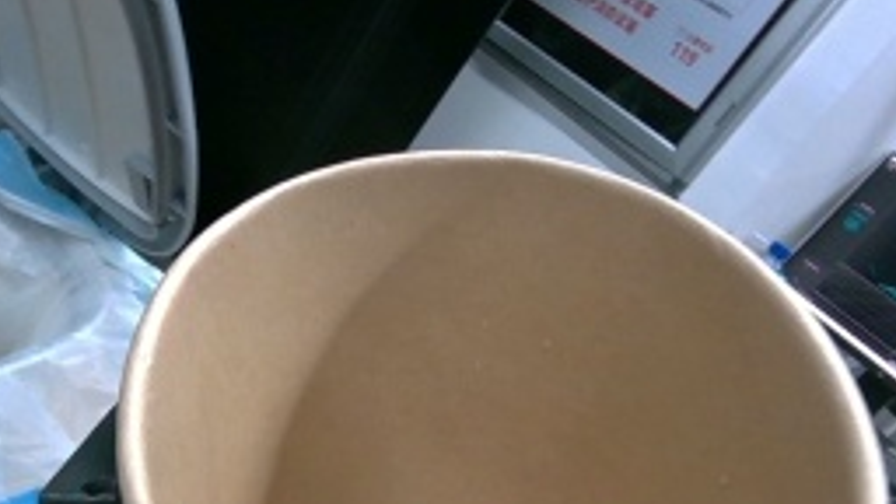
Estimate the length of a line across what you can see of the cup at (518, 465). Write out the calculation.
Real size ≈ 6.9 cm
Edge pixels: (120, 465), (880, 465)
Apparent size = 880 - 120 = 760 px
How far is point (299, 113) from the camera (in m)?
1.551
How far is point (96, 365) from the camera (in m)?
0.263
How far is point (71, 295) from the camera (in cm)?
29.8
